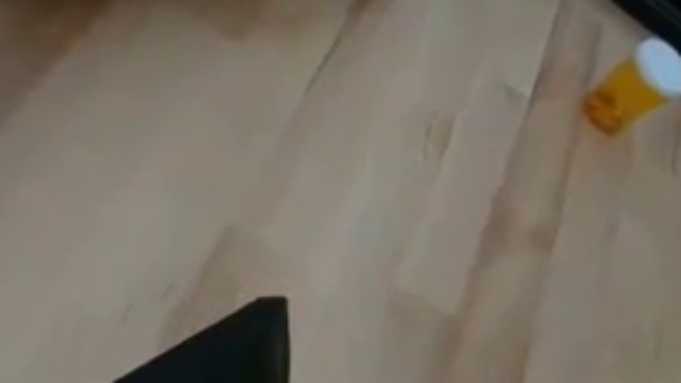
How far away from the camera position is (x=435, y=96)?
50.1 cm

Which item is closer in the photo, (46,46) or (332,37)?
(46,46)

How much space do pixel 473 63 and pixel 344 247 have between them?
0.605 ft

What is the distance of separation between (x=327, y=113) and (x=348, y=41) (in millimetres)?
59

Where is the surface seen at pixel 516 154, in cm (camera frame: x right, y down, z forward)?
(11.8, -2.5, 51.0)

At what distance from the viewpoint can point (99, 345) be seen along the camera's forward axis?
347mm

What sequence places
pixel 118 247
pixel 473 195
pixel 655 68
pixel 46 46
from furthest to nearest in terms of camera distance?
1. pixel 655 68
2. pixel 473 195
3. pixel 46 46
4. pixel 118 247

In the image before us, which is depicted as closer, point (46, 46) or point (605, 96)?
point (46, 46)

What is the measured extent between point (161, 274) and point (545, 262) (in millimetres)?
236

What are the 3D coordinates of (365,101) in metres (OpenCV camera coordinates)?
(0.016, -0.054, 0.473)

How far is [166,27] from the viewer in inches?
17.12

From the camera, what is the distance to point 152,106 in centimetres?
40.9

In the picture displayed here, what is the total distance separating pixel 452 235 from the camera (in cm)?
45.6

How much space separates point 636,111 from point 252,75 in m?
0.276

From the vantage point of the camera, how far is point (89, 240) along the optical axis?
0.365m

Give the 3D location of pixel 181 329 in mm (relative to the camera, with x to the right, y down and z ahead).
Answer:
(-71, 63, 364)

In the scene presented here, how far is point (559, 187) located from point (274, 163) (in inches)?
8.01

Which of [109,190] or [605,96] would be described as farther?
[605,96]

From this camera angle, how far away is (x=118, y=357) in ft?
1.141

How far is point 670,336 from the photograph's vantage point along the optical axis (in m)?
0.499

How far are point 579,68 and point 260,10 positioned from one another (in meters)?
0.255

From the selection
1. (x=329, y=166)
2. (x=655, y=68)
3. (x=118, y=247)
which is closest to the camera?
(x=118, y=247)

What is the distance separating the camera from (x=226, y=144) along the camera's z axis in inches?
16.45
